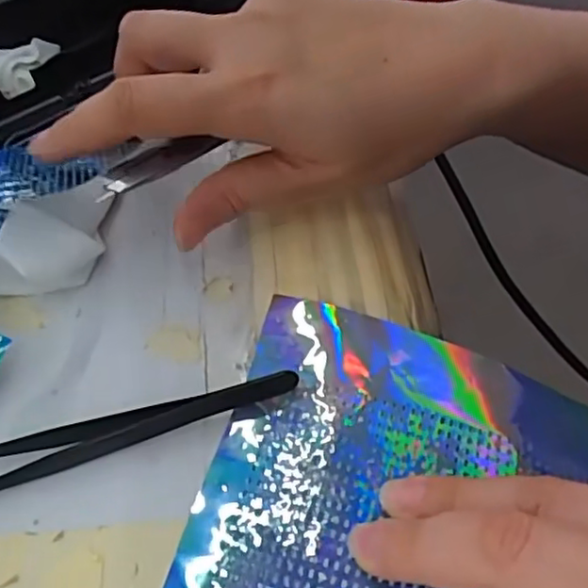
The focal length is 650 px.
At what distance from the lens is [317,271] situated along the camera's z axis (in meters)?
0.240

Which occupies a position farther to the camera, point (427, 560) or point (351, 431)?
point (351, 431)

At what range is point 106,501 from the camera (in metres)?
0.191

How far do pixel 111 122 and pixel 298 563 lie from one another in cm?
14.8

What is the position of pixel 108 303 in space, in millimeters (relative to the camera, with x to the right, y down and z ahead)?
(-70, 4, 241)

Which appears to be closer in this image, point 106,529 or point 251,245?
point 106,529

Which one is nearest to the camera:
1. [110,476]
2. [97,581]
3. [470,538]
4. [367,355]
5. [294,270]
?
[470,538]

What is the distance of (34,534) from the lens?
18.4 centimetres

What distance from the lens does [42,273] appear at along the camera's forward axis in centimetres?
23.2

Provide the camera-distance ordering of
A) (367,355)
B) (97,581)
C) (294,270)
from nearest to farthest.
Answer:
(97,581), (367,355), (294,270)

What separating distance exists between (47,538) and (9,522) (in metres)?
0.013

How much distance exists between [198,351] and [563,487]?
12.1 centimetres

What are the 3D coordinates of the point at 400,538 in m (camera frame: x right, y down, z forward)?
(0.027, 0.063, 0.169)

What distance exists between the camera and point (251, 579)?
17.5 centimetres

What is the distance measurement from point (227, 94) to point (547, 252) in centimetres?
109.2

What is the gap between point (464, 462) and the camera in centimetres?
19.8

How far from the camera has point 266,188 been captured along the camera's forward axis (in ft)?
0.773

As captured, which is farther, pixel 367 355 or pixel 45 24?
pixel 45 24

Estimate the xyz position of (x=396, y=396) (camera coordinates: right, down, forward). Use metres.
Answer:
(0.032, 0.032, 0.210)

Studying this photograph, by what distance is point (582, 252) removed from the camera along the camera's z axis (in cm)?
119.0

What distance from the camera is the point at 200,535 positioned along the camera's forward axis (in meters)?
0.182

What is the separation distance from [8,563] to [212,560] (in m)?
0.058

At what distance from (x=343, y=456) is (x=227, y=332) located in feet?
0.205
